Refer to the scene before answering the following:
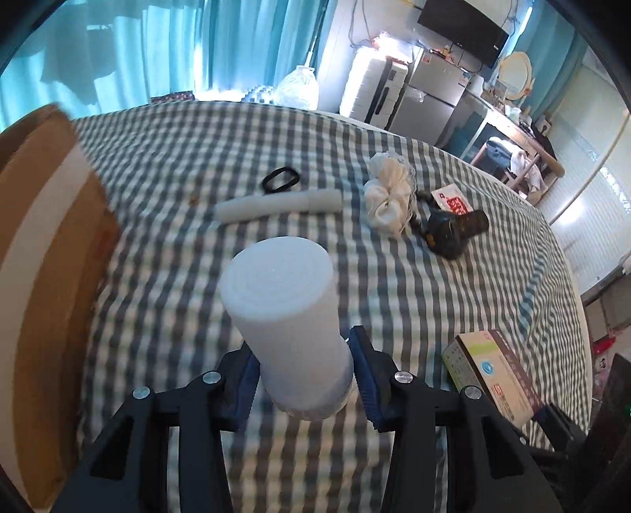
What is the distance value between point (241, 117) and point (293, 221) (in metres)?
0.174

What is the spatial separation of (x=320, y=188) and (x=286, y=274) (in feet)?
0.663

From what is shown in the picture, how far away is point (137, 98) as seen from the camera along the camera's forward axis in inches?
28.83

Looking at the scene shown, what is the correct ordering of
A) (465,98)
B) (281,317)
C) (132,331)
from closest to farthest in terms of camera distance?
(281,317)
(132,331)
(465,98)

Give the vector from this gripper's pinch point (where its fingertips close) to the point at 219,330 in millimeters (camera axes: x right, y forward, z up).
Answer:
(-66, 42, -11)

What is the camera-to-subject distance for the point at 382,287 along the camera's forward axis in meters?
0.213

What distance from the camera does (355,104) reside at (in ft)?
4.103

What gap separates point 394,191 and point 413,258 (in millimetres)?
73

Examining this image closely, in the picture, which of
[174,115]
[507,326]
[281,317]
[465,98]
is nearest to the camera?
[281,317]

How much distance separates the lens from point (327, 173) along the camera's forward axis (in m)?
0.263

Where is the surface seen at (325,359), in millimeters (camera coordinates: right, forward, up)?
(7, 81, -31)

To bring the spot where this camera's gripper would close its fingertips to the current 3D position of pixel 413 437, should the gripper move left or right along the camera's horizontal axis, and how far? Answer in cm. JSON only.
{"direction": "right", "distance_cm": 2.8}

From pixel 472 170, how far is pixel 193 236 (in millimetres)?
422

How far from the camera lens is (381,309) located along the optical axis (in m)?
0.201

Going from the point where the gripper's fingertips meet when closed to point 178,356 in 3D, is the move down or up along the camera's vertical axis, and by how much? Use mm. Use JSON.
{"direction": "down", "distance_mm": 30}

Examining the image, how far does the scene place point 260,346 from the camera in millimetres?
72

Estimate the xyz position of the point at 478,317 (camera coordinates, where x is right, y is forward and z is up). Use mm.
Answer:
(193, 219, -53)

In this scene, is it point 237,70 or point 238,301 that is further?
point 237,70

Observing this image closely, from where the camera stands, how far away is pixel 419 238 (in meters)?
0.248

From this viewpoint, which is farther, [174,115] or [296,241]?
[174,115]

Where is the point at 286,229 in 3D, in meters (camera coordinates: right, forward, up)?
(-0.018, 0.221, 0.037)

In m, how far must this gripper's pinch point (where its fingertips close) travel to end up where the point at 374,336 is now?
0.082

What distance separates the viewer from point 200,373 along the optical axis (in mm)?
155

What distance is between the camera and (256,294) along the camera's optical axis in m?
0.066

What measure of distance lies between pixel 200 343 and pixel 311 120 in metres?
0.291

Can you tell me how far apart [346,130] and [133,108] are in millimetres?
333
